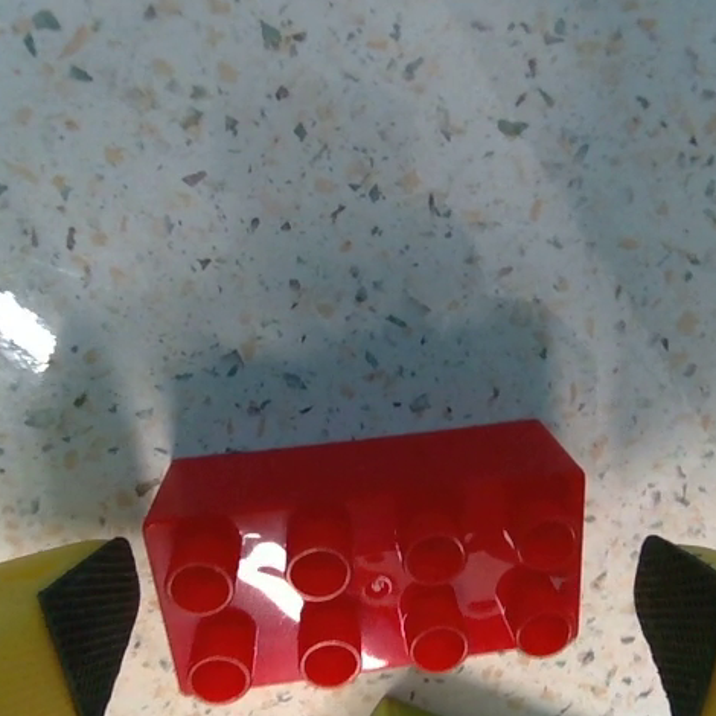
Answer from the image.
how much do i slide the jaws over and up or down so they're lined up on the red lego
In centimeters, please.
0.2 centimetres to the left, 0.7 centimetres up
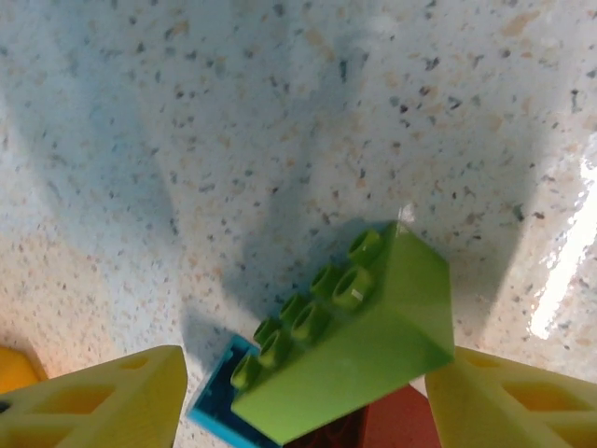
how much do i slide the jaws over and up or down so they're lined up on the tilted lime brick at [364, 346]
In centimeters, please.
1.2 centimetres to the right, 1.8 centimetres up
